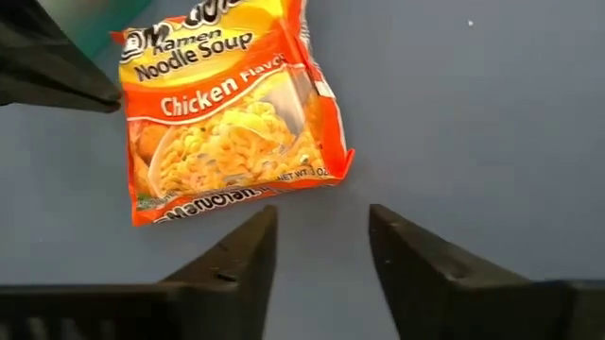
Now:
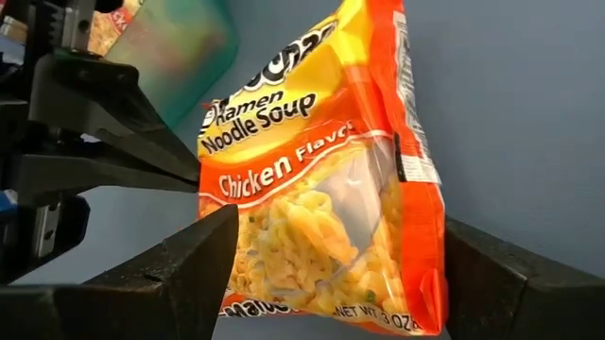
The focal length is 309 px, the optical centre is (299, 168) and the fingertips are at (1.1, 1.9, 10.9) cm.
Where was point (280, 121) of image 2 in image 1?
[221, 52]
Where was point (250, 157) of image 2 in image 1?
[194, 80]
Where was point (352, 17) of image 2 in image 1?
out of view
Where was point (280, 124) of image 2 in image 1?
[221, 54]
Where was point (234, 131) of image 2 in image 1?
[172, 61]
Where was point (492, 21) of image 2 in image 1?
out of view
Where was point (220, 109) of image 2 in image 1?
[151, 38]
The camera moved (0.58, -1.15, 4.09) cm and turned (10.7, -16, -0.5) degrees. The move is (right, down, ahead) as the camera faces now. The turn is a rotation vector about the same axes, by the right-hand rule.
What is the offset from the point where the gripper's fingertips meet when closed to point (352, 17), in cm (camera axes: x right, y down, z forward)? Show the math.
In image 1: out of view, so can't triangulate
Depth by eye ≈ 9.6 cm
Right of the camera = (x - centre x) × depth / focal length = (352 - 299) × 9.6 / 309 = 1.6 cm
Down from the camera = (y - centre y) × depth / focal length = (17 - 168) × 9.6 / 309 = -4.7 cm
Offset = (right, down, depth) - fingertips = (1.6, -4.7, 9.6) - (1.1, 1.9, 10.9) = (0.5, -6.6, -1.3) cm
Between the fingers? no
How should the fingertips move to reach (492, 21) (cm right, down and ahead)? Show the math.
In image 1: out of view, so can't triangulate
Depth by eye ≈ 12.2 cm
Right of the camera = (x - centre x) × depth / focal length = (492 - 299) × 12.2 / 309 = 7.6 cm
Down from the camera = (y - centre y) × depth / focal length = (21 - 168) × 12.2 / 309 = -5.8 cm
Offset = (right, down, depth) - fingertips = (7.6, -5.8, 12.2) - (1.1, 1.9, 10.9) = (6.5, -7.7, 1.3) cm
Between the fingers? no
